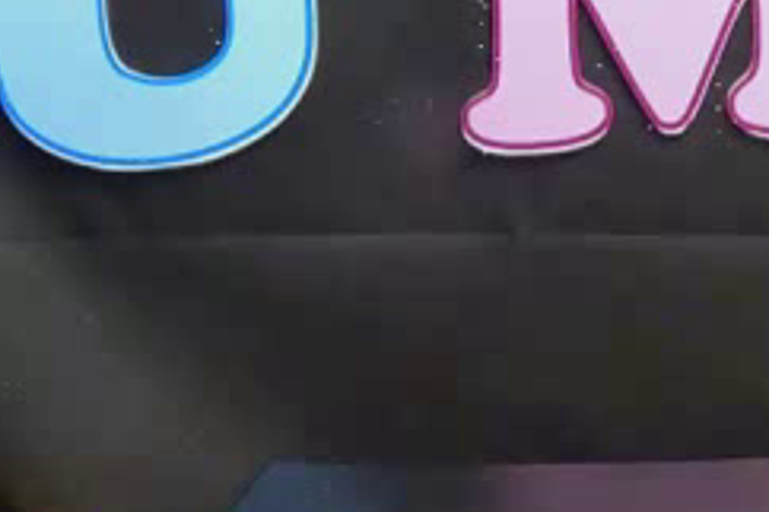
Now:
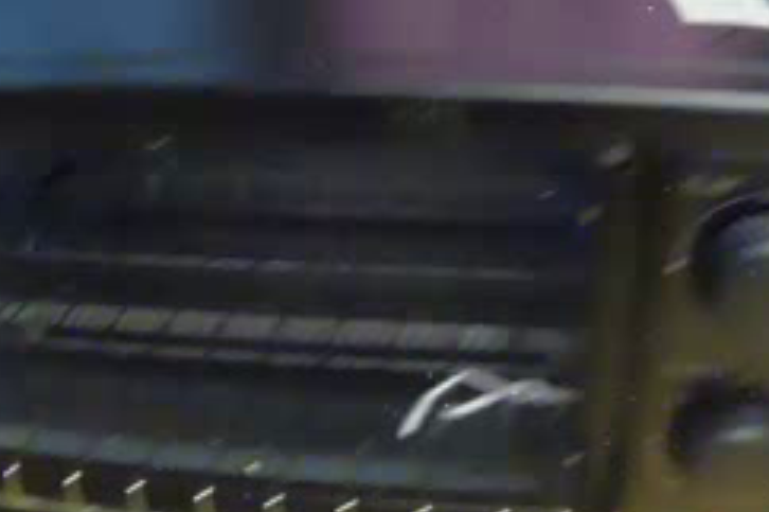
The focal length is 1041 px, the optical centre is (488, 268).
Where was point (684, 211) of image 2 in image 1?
out of view
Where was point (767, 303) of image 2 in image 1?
out of view
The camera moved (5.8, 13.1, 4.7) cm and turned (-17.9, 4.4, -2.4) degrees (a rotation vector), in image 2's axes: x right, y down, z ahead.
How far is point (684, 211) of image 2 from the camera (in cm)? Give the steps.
Match in image 1: out of view, so can't triangulate
Depth by eye: about 25.9 cm
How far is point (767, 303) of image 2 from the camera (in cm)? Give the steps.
Match in image 1: out of view, so can't triangulate
Depth by eye: about 26.9 cm
